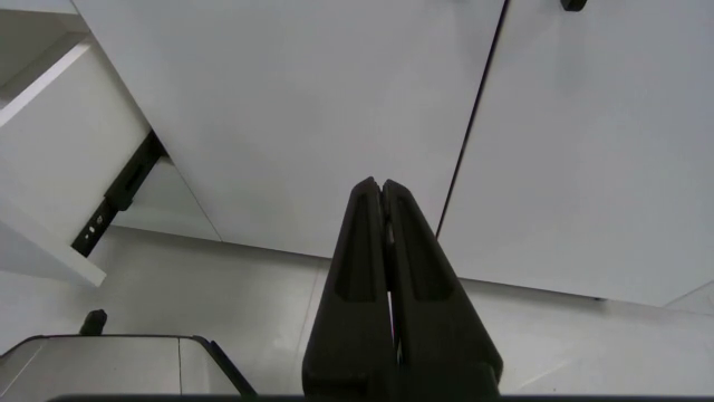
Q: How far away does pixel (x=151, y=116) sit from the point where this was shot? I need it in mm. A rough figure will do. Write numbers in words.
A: four hundred fifty-eight millimetres
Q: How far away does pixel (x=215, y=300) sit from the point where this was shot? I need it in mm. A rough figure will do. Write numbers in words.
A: seven hundred forty-four millimetres
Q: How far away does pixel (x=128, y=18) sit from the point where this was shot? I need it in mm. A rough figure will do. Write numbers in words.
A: three hundred fifty millimetres
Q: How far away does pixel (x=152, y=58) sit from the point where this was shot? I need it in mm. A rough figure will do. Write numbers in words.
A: three hundred eighty-four millimetres
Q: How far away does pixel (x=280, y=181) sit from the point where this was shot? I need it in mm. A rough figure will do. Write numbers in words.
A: five hundred nineteen millimetres
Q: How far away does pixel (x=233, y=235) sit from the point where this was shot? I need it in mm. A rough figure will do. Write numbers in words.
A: six hundred seventy-six millimetres
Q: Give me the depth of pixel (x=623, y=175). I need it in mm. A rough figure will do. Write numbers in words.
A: four hundred seven millimetres
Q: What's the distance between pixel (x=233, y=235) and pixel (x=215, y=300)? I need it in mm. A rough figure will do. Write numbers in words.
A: one hundred sixty-six millimetres
